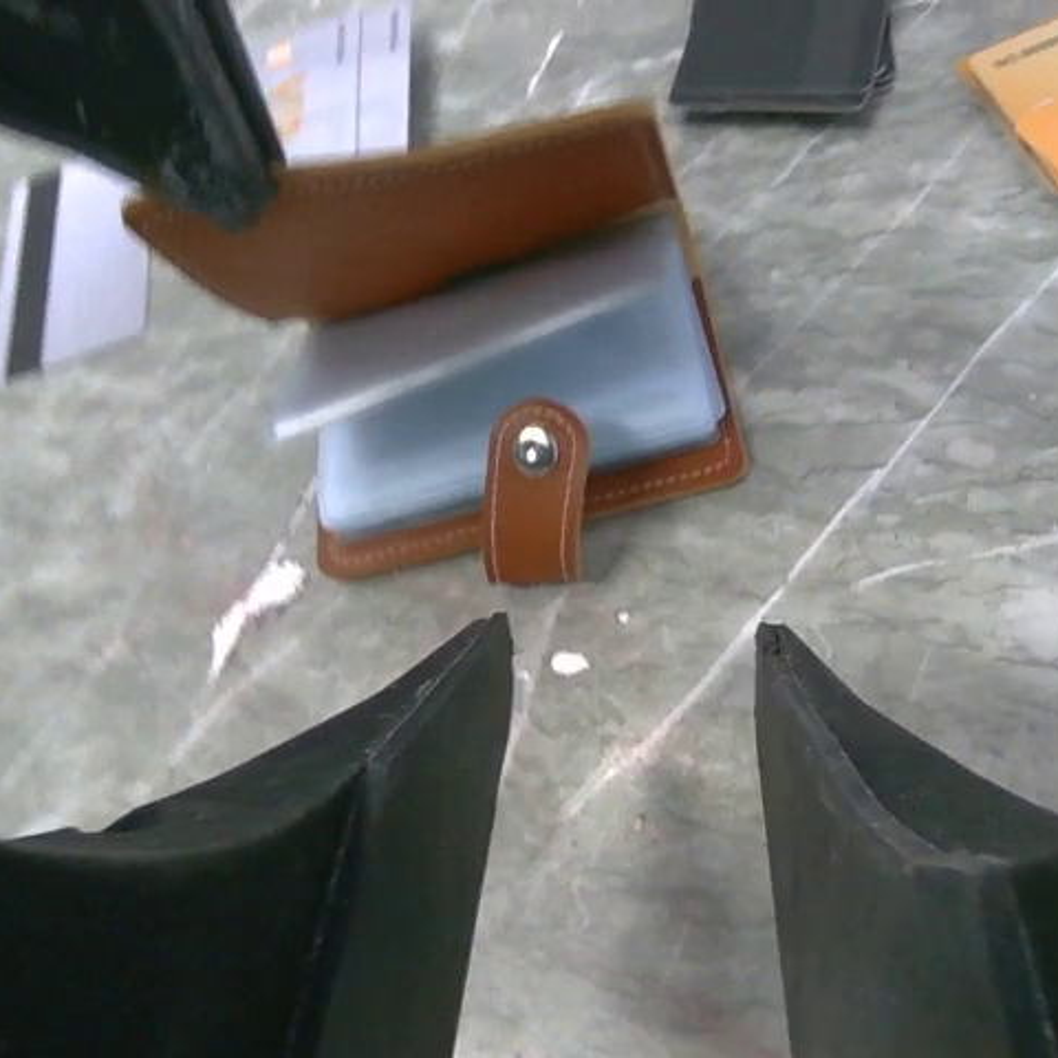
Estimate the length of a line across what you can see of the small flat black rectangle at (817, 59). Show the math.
Actual span ≈ 5.8 cm
Endpoints: (682, 59), (893, 59)
Apparent span = 893 - 682 = 211 px
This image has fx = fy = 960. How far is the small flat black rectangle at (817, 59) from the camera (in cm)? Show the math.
Distance = focal length * actual span / apparent span = 960 * 5.8 / 211 = 26.4 cm
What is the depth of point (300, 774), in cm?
8.6
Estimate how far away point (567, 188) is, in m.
0.188
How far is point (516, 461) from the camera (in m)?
0.200
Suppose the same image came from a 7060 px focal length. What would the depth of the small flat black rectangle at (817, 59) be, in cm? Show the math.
Distance = focal length * actual span / apparent span = 7060 * 5.8 / 211 = 194.1 cm
